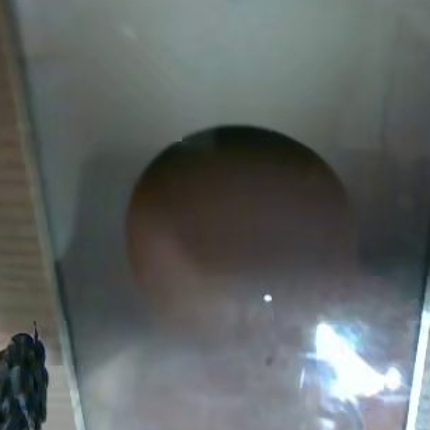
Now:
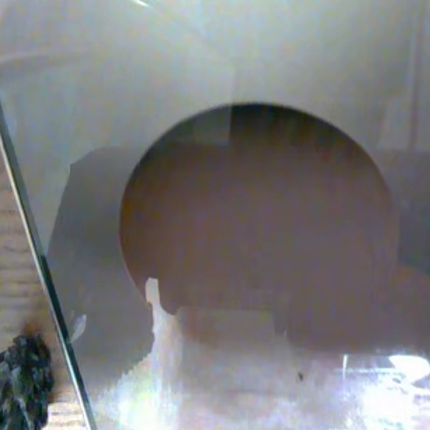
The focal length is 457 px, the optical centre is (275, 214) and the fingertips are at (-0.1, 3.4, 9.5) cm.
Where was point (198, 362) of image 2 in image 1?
[181, 348]
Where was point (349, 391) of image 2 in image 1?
[308, 376]
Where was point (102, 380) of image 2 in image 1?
[97, 359]
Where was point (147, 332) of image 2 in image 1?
[141, 317]
